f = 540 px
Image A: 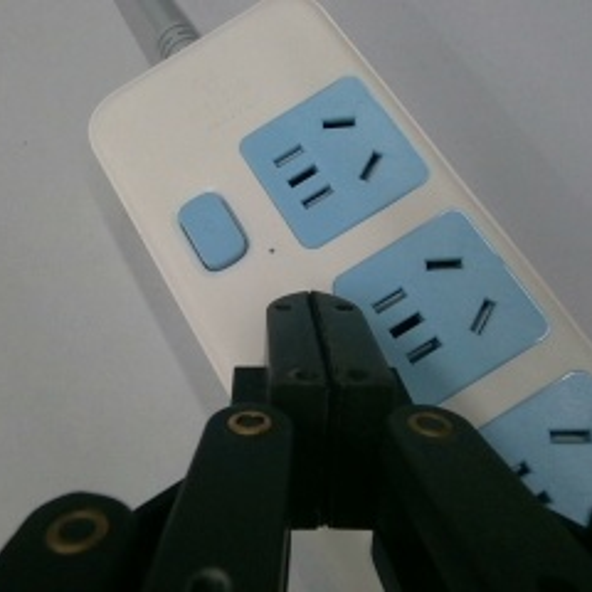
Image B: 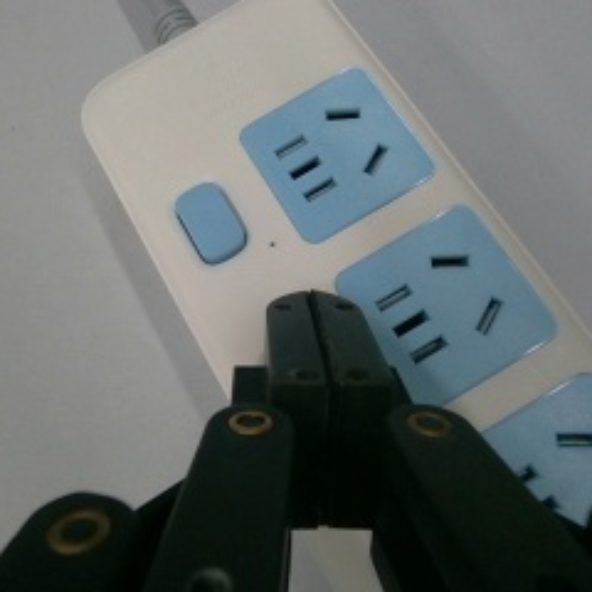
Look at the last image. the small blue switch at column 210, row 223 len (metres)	0.019
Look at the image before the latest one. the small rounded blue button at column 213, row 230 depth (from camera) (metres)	0.125
